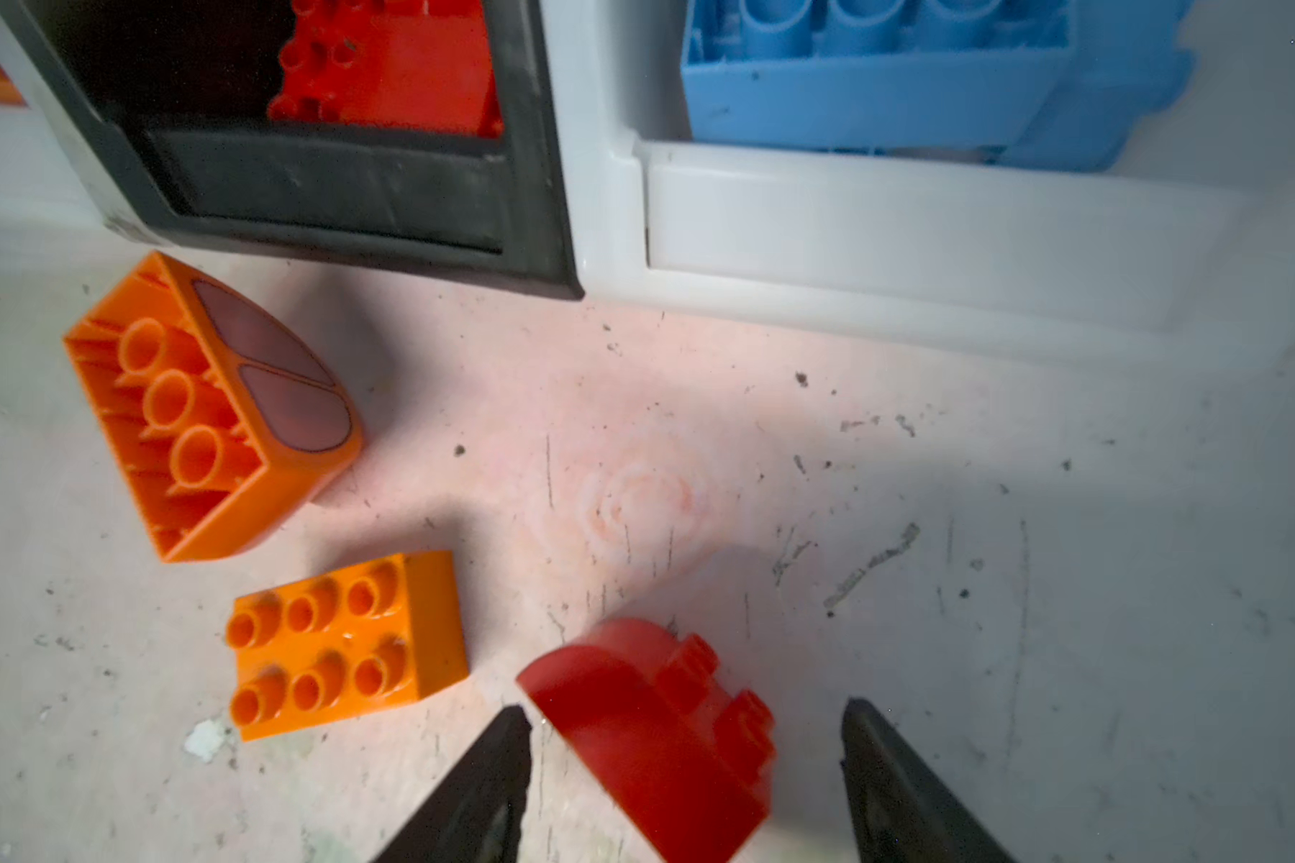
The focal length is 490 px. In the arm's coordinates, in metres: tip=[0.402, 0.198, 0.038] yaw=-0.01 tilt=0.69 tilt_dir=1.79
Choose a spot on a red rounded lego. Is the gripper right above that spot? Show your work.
Red rounded lego: pixel (650, 717)
Spot straight below the gripper: (675, 724)
Gap right in the image ≈ -0.003 m
Gap up in the image ≈ 0.003 m
Image right, in the arm's axes = (cos(yaw), sin(yaw)) = (cos(-0.01), sin(-0.01)) = (1.000, -0.010)
Image up, in the arm's axes = (-sin(yaw), cos(yaw)) = (0.010, 1.000)
Move = gap right × image right + gap up × image up = -0.003 × (1.000, -0.010) + 0.003 × (0.010, 1.000) = (-0.003, 0.003) m
New position = tip + move = (0.402, 0.198) + (-0.003, 0.003) = (0.399, 0.201) m
Length of the move = √((-0.003)² + 0.003²) = 0.004 m
Lined up (within 0.02 m)? 0.004 < 0.02, so yes
